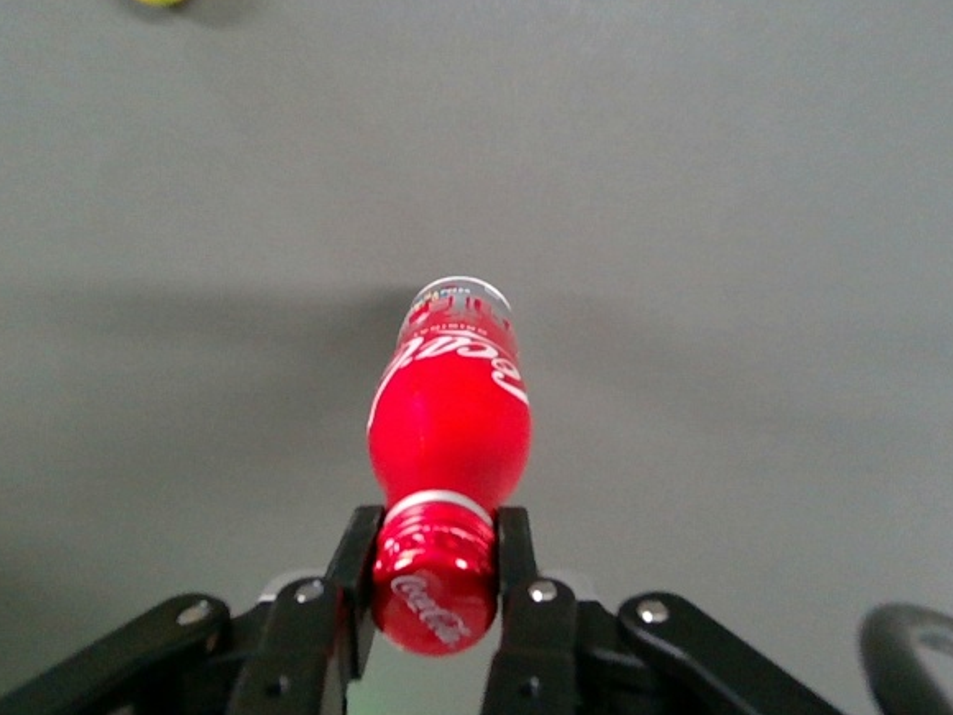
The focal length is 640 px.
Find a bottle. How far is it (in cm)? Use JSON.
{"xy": [449, 426], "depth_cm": 15.7}
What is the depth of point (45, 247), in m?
0.36
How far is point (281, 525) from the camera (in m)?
0.43
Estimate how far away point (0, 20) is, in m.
0.33
